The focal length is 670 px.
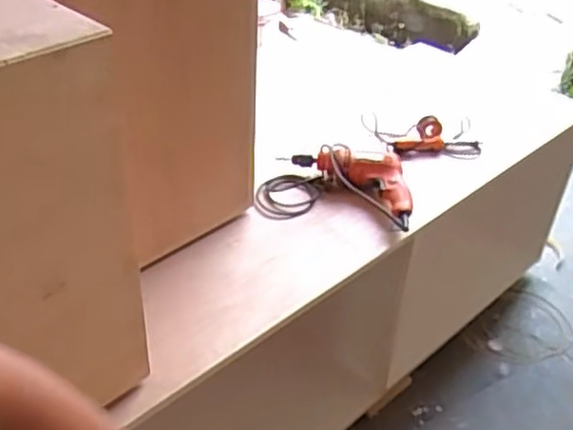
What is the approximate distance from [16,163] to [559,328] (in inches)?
69.68

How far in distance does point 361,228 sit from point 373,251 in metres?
0.062

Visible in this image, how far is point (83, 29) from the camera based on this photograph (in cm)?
67.0

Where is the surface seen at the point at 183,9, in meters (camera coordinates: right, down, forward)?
(-0.162, -0.323, 1.049)

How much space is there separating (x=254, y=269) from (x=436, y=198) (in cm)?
48.7

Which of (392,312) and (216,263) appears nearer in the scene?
(216,263)

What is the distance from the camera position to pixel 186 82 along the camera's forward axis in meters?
1.147

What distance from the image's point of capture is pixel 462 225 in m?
1.535

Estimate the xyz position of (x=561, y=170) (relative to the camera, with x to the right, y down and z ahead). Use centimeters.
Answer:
(77.6, -12.5, 190.8)

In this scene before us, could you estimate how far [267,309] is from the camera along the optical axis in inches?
43.56

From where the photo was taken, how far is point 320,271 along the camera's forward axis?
1191 millimetres

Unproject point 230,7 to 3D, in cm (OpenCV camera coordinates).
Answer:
(-9.2, -34.1, 109.4)

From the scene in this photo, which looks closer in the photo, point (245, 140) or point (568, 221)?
point (245, 140)

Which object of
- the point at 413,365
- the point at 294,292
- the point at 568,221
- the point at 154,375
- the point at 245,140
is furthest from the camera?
the point at 568,221

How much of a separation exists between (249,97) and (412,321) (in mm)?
759

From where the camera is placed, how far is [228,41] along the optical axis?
114.8cm

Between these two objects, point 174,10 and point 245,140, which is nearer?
point 174,10

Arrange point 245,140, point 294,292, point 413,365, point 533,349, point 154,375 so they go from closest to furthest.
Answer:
point 154,375 → point 294,292 → point 245,140 → point 413,365 → point 533,349

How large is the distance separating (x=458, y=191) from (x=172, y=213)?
669 millimetres

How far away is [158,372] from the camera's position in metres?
0.981

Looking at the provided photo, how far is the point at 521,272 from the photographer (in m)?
2.105

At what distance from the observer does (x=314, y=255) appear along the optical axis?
1.241m

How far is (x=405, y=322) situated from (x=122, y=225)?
40.19 inches
